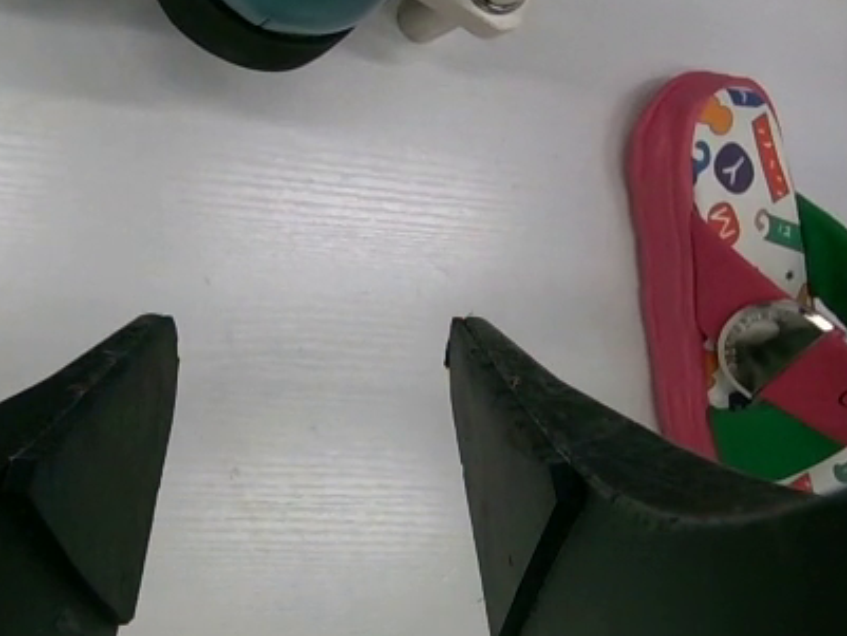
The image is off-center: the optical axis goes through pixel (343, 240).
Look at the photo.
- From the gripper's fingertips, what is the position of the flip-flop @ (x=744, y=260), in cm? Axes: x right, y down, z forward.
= [19.9, -0.6, 24.7]
